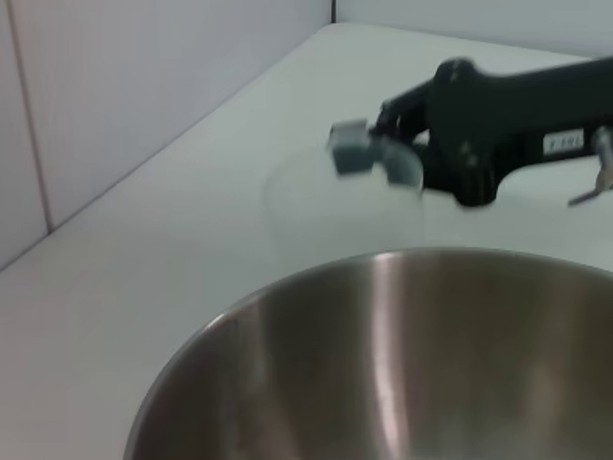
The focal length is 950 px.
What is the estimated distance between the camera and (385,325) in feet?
1.25

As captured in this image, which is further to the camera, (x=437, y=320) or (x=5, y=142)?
(x=5, y=142)

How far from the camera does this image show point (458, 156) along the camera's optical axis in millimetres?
426

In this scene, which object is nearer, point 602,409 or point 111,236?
point 602,409

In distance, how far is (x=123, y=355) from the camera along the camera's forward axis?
0.46m

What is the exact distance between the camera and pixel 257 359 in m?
0.35

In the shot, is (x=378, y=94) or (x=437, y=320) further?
(x=378, y=94)

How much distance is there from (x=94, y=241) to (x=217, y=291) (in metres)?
0.09

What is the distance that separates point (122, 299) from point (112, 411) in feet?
0.28

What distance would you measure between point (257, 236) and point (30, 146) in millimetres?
132

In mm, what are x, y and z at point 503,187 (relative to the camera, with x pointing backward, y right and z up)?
(-591, 124, 27)

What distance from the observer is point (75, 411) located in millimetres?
429

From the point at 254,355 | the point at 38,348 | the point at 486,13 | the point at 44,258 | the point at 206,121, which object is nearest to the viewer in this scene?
the point at 254,355

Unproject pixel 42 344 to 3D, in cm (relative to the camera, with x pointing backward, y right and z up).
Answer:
(-46.9, -12.7, -5.6)

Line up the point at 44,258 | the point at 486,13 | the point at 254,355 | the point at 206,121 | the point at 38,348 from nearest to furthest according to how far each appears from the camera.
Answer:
the point at 254,355
the point at 38,348
the point at 44,258
the point at 206,121
the point at 486,13

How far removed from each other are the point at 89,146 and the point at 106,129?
1.7cm

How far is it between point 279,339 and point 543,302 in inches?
4.28

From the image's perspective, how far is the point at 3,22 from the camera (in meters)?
0.47

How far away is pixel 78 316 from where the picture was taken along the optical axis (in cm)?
48.6

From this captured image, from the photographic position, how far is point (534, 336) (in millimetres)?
380

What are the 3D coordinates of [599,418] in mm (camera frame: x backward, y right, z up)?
(-369, 115, -75)

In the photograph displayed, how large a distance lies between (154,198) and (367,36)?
311 millimetres

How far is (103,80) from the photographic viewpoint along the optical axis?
55.9 centimetres
